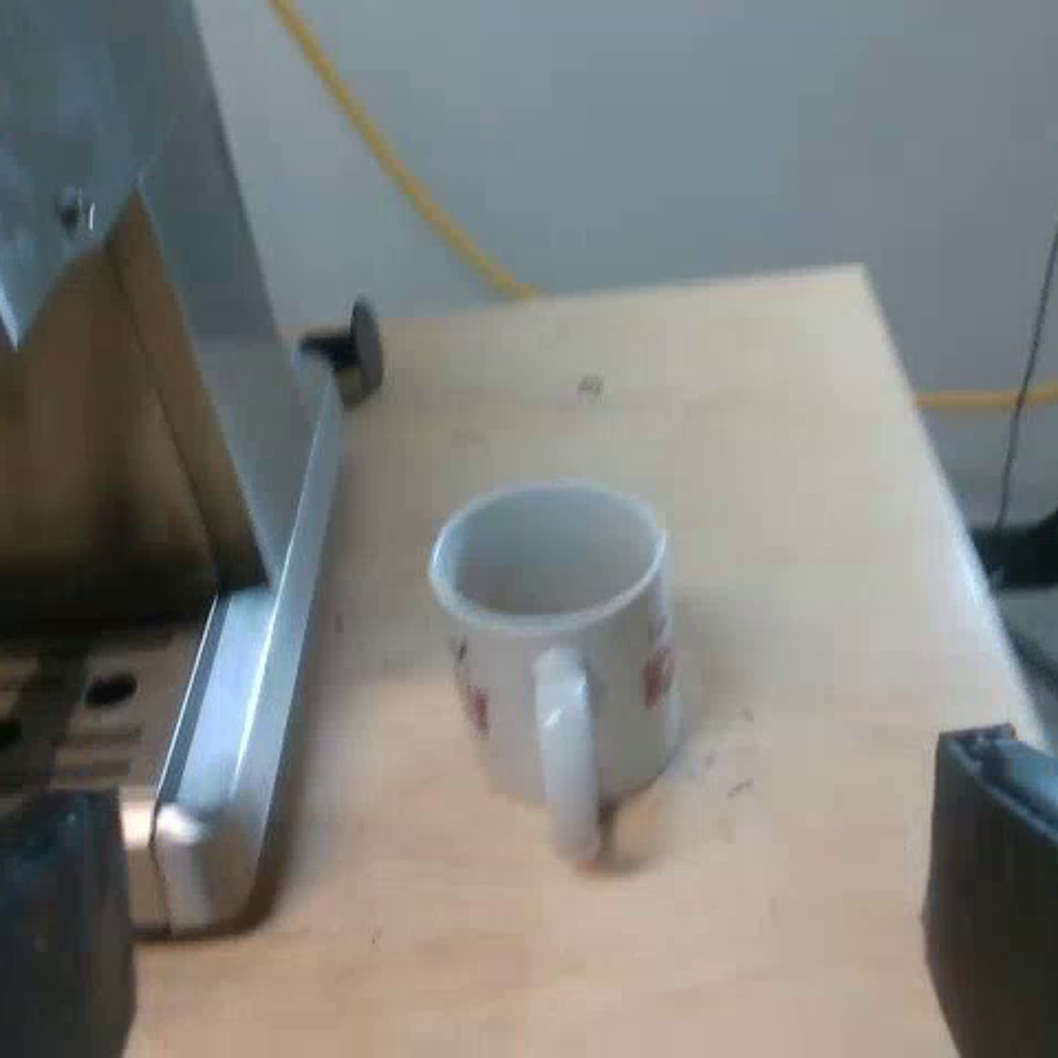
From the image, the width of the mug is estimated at 7.5cm.
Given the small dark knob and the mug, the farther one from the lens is the small dark knob.
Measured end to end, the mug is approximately 13.8cm.
